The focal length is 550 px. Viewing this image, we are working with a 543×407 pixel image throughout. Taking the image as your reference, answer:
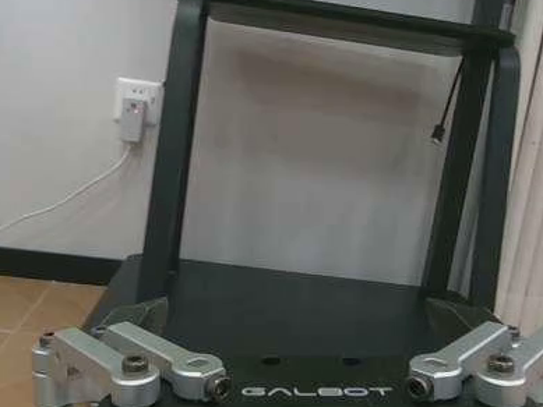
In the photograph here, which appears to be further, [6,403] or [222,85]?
[222,85]

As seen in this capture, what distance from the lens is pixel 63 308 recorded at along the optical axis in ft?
3.307

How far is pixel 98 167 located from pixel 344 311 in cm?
55.1

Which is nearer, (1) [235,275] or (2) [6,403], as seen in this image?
(2) [6,403]

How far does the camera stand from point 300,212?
1.141m

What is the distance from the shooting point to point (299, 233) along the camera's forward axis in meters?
1.150

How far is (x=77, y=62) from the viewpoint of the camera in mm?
1035

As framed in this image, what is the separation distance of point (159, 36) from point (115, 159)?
0.256 m

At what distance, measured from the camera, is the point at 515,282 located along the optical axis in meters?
1.053

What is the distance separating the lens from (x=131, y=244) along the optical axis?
1.121m

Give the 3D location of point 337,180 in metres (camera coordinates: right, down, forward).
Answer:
(0.135, -0.048, 1.132)

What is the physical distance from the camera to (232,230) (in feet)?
3.728

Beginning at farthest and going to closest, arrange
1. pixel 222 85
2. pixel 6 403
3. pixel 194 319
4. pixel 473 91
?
pixel 222 85, pixel 473 91, pixel 194 319, pixel 6 403

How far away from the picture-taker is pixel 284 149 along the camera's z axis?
110.8 cm

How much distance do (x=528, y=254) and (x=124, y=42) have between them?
87.2 centimetres

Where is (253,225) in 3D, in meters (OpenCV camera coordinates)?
(-0.038, 0.044, 1.137)

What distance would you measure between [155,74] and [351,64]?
0.385 metres

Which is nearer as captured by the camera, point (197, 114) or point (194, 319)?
point (194, 319)

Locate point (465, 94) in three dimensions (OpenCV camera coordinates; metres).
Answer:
(0.350, -0.198, 0.977)

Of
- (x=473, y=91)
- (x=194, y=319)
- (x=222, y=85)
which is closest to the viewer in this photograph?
(x=194, y=319)

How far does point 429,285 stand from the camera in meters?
1.068

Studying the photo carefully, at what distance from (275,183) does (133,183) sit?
287mm

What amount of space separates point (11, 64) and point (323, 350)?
777 millimetres
